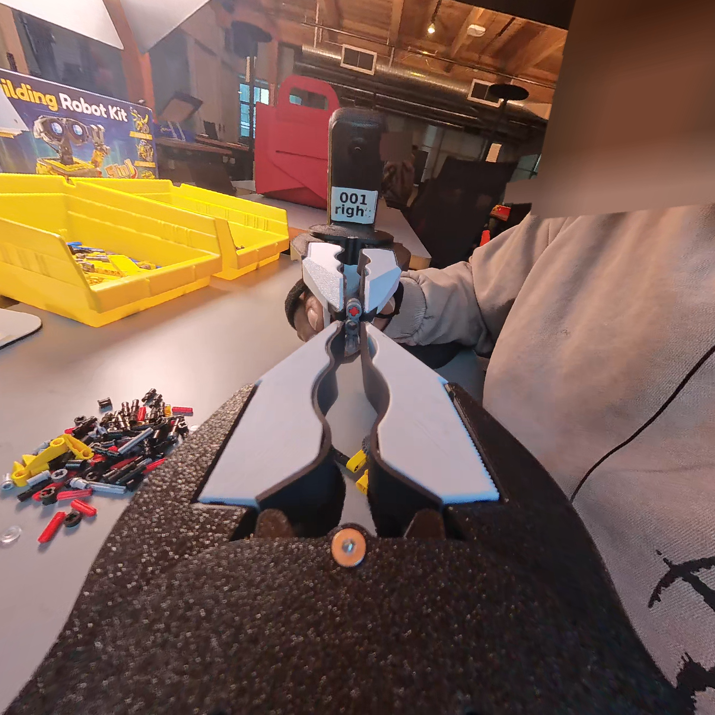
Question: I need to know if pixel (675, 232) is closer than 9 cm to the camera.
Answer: No

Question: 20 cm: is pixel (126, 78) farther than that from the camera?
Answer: Yes

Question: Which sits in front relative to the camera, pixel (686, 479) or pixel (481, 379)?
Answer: Pixel (686, 479)

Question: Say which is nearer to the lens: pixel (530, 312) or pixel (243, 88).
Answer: Pixel (530, 312)

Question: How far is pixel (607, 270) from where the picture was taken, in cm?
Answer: 23.0 cm

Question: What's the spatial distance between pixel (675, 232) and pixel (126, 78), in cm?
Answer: 82.8 cm

